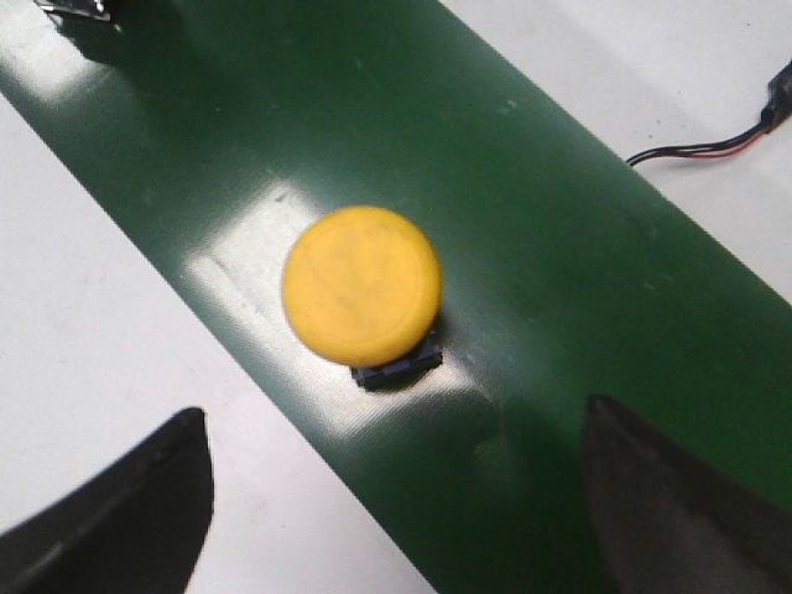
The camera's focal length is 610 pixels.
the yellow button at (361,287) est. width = 4.0 centimeters.
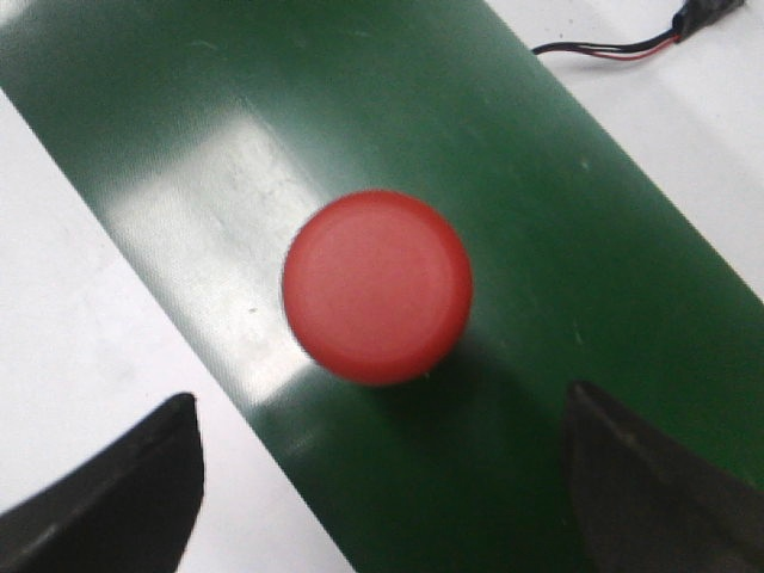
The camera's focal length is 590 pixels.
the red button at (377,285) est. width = 3.3 centimeters.
